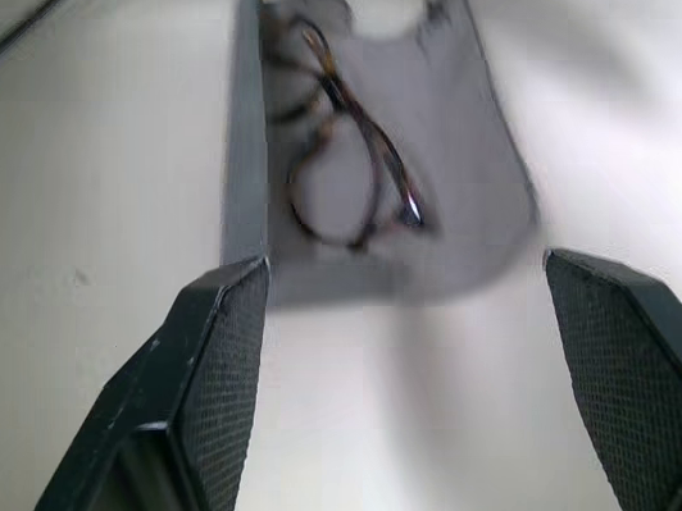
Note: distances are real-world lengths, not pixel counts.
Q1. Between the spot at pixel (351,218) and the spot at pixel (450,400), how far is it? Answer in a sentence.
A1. It comes to 0.080 m.

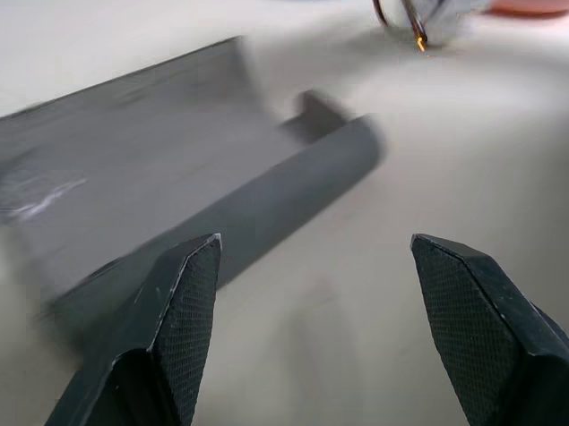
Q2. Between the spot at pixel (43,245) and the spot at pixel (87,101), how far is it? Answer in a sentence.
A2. It comes to 0.073 m.

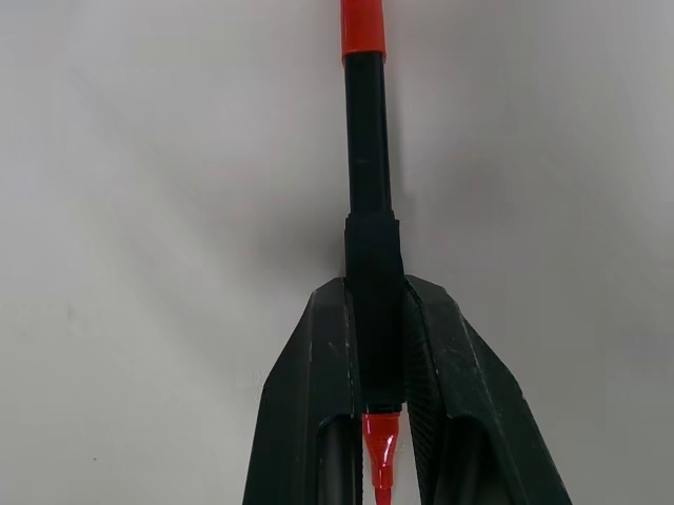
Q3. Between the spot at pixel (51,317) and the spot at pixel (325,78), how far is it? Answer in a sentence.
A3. It comes to 0.096 m.

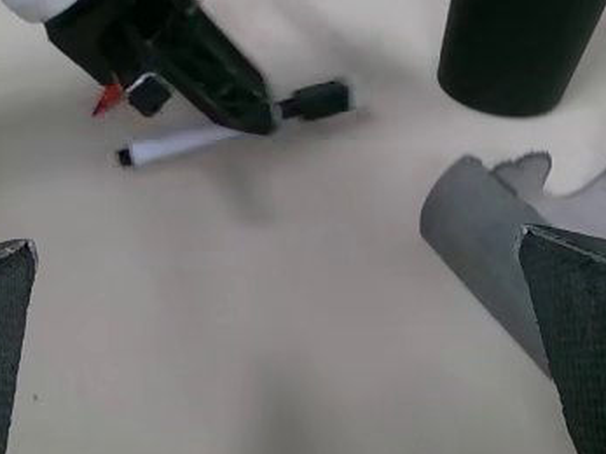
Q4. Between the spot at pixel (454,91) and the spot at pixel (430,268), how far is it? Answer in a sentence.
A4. It comes to 0.118 m.

